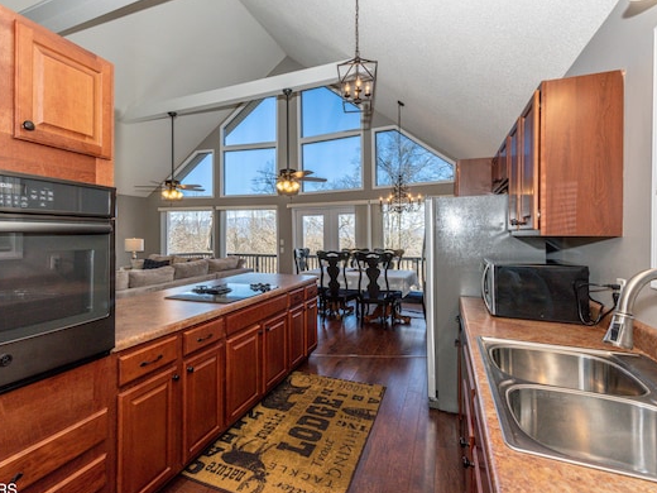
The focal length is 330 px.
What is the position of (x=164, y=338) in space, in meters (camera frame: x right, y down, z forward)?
(-0.82, 0.46, 1.58)

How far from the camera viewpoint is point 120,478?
1340 millimetres

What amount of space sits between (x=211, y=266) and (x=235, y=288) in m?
2.68

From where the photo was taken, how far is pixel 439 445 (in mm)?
2158

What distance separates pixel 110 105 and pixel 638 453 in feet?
7.41

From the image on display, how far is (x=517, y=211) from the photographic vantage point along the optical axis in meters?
2.07

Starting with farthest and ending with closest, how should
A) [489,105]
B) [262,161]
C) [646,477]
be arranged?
[262,161], [489,105], [646,477]

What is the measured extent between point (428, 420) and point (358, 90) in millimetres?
2751

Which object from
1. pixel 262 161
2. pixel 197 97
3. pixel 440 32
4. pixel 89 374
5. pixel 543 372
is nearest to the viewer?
pixel 89 374

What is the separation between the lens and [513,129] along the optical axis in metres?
2.21

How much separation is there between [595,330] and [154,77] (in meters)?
6.79

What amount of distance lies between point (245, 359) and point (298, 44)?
5.62 metres

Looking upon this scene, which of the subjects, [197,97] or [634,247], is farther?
[197,97]

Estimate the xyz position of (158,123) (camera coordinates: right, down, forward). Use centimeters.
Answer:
(-368, -266, 679)

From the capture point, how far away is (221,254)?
846cm

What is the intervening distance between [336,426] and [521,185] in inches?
77.5

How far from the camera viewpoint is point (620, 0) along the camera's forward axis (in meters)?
1.60

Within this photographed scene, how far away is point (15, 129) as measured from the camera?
40.8 inches

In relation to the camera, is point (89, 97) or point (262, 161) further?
point (262, 161)

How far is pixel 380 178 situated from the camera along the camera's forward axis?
7163 mm

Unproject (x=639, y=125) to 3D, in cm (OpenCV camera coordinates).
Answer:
(130, -51, 146)

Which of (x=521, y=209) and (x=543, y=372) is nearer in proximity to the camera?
(x=543, y=372)

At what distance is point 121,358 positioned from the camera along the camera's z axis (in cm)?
134
